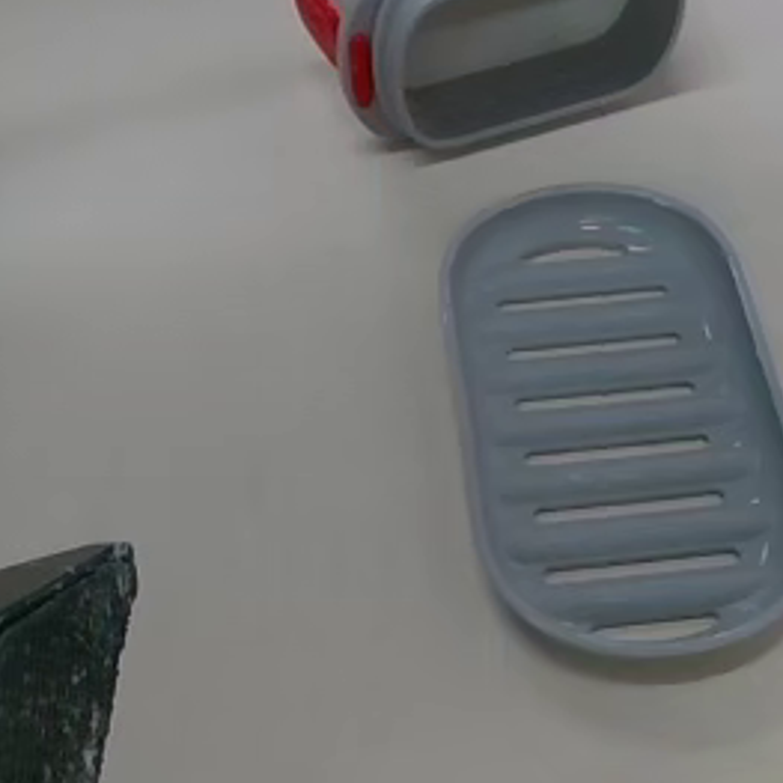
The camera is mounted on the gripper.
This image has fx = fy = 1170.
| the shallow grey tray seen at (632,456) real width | 5.9 centimetres |
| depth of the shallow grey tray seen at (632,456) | 21.1 centimetres |
